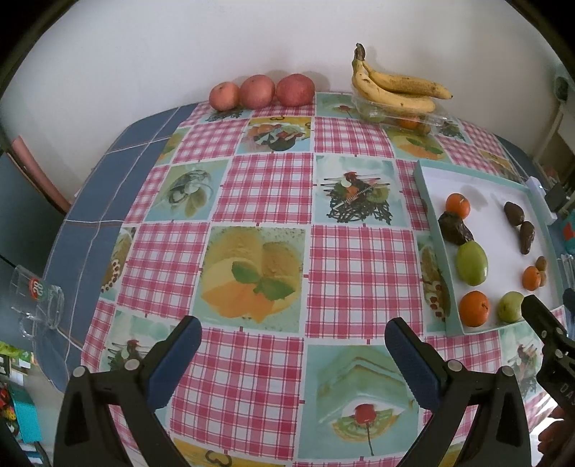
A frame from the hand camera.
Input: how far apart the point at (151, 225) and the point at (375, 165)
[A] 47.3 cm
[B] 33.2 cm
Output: B
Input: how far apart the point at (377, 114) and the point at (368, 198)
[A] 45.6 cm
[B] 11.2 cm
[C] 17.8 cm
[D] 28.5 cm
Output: C
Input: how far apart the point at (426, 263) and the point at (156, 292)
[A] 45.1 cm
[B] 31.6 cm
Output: B
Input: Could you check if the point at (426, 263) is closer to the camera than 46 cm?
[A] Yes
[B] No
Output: A
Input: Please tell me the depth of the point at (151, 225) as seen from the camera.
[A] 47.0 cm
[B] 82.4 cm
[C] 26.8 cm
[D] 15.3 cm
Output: C
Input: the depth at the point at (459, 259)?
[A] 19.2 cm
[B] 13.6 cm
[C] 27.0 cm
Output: A
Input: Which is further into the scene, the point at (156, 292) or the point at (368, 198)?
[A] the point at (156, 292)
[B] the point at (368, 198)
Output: B
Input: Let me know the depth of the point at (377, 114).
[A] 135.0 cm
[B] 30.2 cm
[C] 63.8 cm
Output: B
